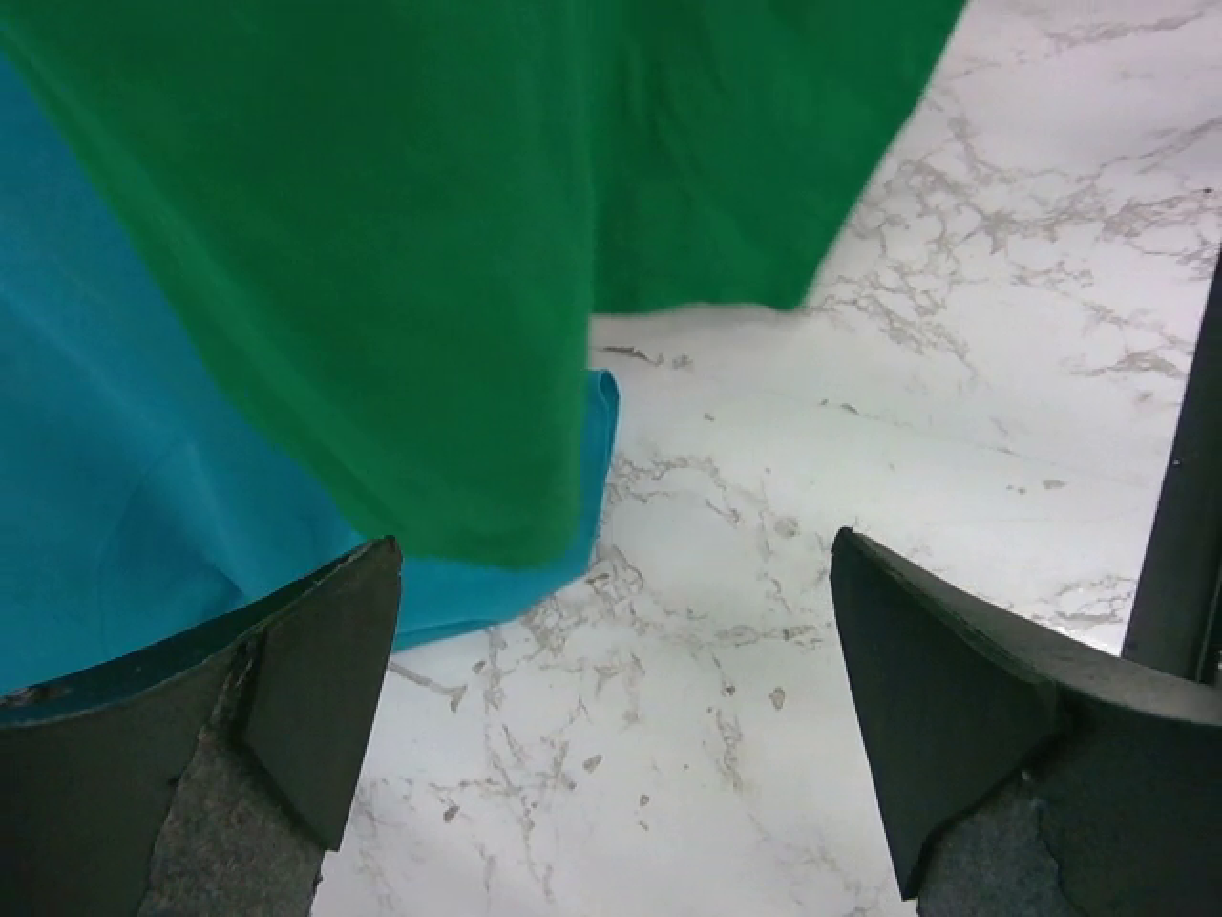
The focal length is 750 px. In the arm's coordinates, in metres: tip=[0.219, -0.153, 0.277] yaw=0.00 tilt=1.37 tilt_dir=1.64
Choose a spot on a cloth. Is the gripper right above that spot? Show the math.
Cloth: pixel (155, 516)
Spot straight below the gripper: (796, 732)
Error right in the image: about -0.327 m
Error up in the image: about 0.113 m
Image right, in the arm's axes = (cos(yaw), sin(yaw)) = (cos(0.00), sin(0.00)) = (1.000, 0.000)
Image up, in the arm's axes = (-sin(yaw), cos(yaw)) = (0.000, 1.000)
Move = error right * image right + error up * image up = -0.327 * (1.000, 0.000) + 0.113 * (0.000, 1.000) = (-0.327, 0.113) m
Target = tip + move = (0.219, -0.153) + (-0.327, 0.113) = (-0.108, -0.040) m
Length of the move = sqrt((-0.327)^2 + 0.113^2) = 0.346 m
Lined up (within 0.02 m)? 0.346 >= 0.02, so no
